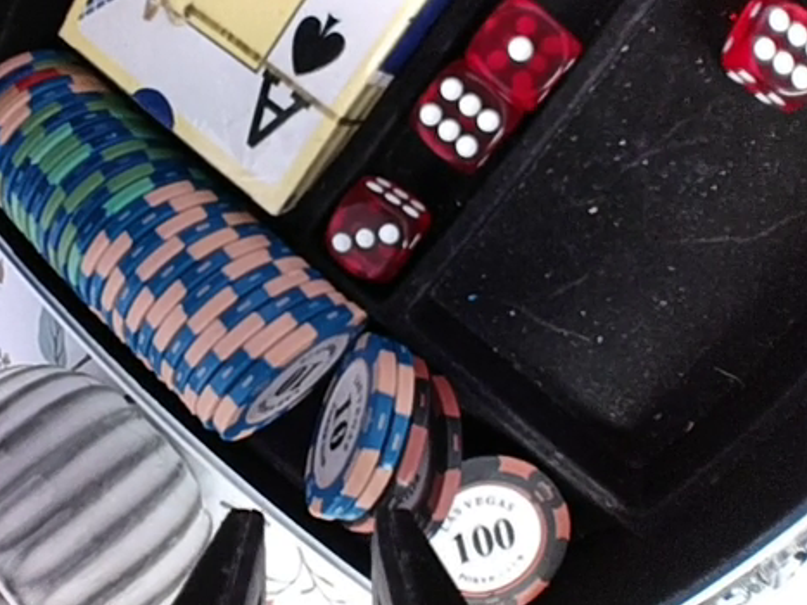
Compute the displacement from the fingertips to the dark red-edged chip near (501, 543) in the end-effector frame. A rough figure will do. Reply in plain English. -> Roughly 4cm to the right, 2cm down and 1cm forward.
